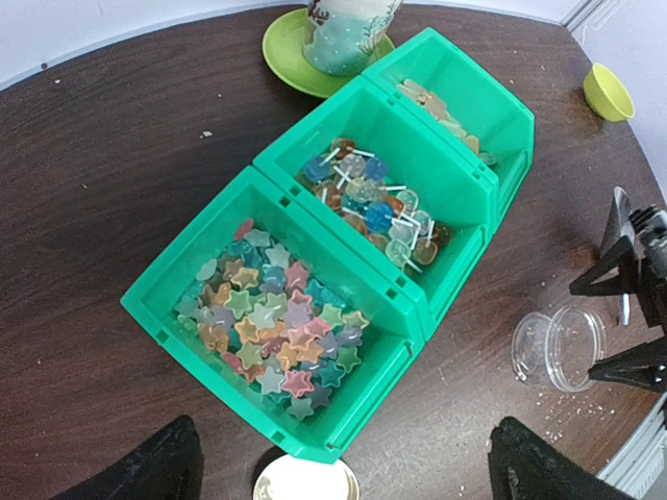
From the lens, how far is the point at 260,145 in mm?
308

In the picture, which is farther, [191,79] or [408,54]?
[191,79]

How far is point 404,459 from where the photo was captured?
27.1 cm

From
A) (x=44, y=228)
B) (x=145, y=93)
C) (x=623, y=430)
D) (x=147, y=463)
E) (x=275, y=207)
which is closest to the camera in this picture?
(x=147, y=463)

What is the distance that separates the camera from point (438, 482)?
0.272m

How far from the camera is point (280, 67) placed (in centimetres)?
32.2

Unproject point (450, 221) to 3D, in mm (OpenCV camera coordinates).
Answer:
(100, -36, 313)

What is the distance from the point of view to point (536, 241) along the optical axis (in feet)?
1.175

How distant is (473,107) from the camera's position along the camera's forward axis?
0.335m

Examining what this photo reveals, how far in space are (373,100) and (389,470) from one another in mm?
310

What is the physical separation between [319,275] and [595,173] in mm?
450

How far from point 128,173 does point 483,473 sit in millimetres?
441

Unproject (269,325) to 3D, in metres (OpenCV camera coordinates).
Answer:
(-0.054, 0.048, 0.254)

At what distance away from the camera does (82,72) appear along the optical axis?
282 millimetres

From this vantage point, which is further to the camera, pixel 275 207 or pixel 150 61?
pixel 150 61

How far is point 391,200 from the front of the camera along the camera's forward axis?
30.5cm

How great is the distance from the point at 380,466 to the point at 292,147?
10.48 inches

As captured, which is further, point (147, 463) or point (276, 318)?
point (276, 318)

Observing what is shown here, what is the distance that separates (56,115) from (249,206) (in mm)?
262

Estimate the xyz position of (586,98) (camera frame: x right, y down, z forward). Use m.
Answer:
(0.422, -0.280, 0.462)

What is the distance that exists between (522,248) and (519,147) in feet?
0.361

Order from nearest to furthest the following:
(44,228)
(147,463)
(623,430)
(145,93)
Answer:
(147,463) → (44,228) → (145,93) → (623,430)

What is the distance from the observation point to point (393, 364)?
245mm
